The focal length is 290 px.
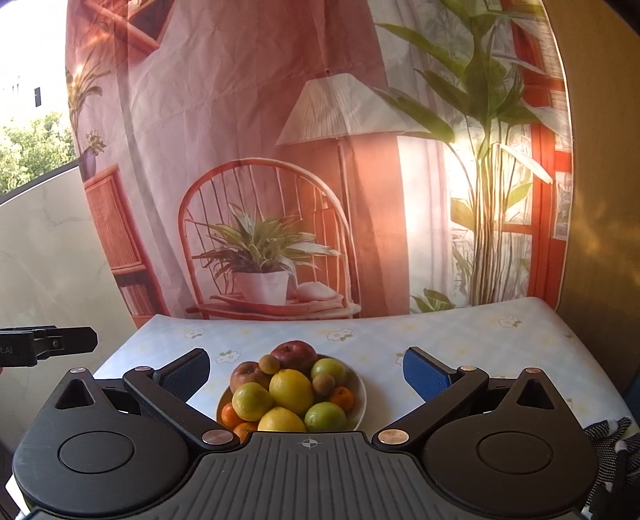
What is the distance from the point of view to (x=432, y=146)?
470 mm

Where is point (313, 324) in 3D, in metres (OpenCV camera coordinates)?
(0.011, 0.086, 0.558)

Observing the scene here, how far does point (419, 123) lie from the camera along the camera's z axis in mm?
455

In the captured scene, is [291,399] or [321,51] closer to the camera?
[291,399]

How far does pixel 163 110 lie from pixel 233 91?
18.2cm

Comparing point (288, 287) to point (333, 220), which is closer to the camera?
point (333, 220)

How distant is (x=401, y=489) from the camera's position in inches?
1.57

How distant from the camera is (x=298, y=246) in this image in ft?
2.01

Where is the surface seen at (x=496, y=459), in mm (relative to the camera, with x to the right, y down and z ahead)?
(37, 35, 42)

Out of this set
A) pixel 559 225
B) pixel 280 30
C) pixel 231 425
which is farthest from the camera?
pixel 559 225

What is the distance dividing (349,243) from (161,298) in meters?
0.54

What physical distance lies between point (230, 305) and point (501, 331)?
606 mm

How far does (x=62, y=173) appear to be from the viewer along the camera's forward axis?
0.73m

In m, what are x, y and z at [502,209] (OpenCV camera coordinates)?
(0.382, -0.136, 0.482)

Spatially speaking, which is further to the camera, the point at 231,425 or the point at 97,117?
the point at 97,117

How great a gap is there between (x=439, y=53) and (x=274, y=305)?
2.092ft

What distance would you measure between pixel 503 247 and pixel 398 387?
0.38 meters

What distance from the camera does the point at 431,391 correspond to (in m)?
0.10

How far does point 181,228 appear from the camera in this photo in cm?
66.1

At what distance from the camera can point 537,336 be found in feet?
1.23

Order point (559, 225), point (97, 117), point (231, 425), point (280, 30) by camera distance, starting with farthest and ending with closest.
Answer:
point (97, 117), point (559, 225), point (280, 30), point (231, 425)

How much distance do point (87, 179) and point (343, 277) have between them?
756mm

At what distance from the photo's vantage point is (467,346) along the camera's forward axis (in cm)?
40.8
